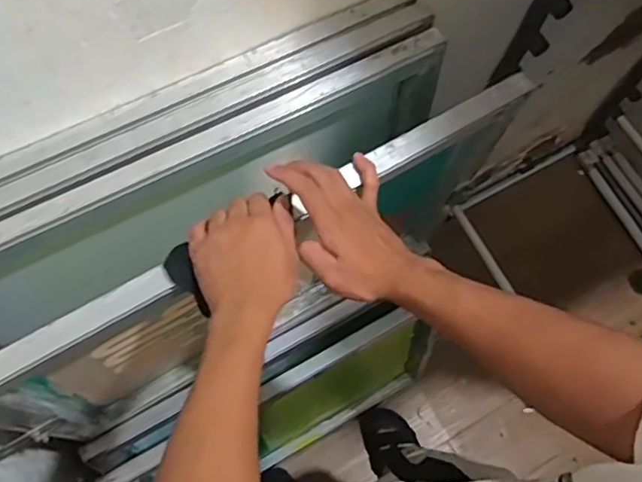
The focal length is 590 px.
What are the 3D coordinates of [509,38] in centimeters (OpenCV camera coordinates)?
(29.5, -32.0, 95.6)

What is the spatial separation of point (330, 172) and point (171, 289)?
189mm

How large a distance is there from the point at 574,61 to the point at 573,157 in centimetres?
45.8

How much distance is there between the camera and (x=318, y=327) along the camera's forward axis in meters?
1.051

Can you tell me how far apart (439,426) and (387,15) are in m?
1.051

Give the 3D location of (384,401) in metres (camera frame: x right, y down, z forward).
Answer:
(0.151, 0.384, 1.430)

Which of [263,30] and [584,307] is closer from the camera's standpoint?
[263,30]

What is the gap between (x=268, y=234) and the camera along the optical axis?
0.540m

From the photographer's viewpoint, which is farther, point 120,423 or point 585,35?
point 585,35

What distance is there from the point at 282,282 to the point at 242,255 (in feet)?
0.138

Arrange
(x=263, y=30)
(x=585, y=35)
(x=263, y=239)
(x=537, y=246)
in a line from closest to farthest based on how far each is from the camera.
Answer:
1. (x=263, y=239)
2. (x=263, y=30)
3. (x=585, y=35)
4. (x=537, y=246)

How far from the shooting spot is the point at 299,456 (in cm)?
134.7

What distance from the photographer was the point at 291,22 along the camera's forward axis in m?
0.660

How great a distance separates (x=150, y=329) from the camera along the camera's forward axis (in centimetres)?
71.0

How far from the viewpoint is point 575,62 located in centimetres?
127.0

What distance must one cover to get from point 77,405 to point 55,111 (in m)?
0.444

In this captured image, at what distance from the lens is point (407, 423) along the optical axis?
1417 mm

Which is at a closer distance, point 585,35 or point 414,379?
point 585,35

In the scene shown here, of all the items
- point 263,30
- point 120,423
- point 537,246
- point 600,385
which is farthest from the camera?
point 537,246

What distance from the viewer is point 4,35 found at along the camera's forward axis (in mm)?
477

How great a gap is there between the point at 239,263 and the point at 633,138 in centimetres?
139.6

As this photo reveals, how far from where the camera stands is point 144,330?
2.311ft

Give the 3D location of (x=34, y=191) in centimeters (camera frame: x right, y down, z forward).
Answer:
(-29.7, -5.1, 59.5)
